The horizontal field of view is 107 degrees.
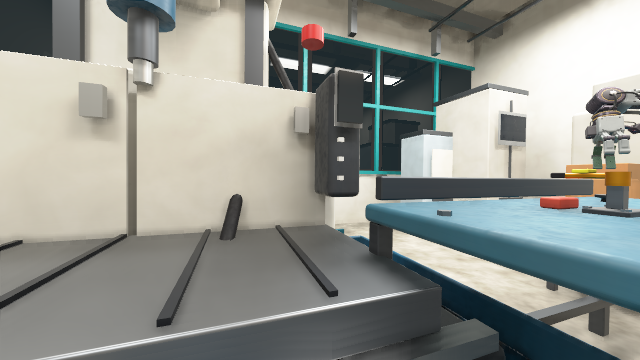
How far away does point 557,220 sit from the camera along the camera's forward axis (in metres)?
0.613

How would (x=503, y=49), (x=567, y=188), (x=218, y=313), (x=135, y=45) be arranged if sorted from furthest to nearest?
1. (x=503, y=49)
2. (x=567, y=188)
3. (x=135, y=45)
4. (x=218, y=313)

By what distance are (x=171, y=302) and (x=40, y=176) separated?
103.3 cm

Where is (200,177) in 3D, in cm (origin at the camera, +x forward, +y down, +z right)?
(122.0, -1.3, -61.3)

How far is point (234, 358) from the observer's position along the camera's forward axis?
0.472m

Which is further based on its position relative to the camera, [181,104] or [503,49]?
[503,49]

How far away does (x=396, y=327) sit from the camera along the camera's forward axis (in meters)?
0.602

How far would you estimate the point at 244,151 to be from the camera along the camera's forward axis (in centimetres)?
129.0

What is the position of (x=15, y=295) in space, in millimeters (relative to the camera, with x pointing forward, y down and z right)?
(551, 268, -706)

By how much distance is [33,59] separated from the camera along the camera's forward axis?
999 mm

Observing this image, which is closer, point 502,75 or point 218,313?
point 218,313

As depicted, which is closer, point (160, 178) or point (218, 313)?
point (218, 313)

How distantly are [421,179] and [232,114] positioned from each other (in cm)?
99.8

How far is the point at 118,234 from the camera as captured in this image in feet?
3.637

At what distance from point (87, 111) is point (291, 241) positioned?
1025 mm

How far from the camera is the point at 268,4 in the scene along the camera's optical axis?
186.6 centimetres

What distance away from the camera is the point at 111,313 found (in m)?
0.505

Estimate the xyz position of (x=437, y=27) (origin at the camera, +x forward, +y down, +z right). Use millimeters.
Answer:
(5010, -3213, 2476)

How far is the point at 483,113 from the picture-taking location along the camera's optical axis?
147.93 inches

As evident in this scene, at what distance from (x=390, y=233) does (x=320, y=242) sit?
0.320 m

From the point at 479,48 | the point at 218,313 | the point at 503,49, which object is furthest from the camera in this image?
the point at 479,48

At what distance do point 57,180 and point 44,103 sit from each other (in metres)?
0.331

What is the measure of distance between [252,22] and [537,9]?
610.8 centimetres
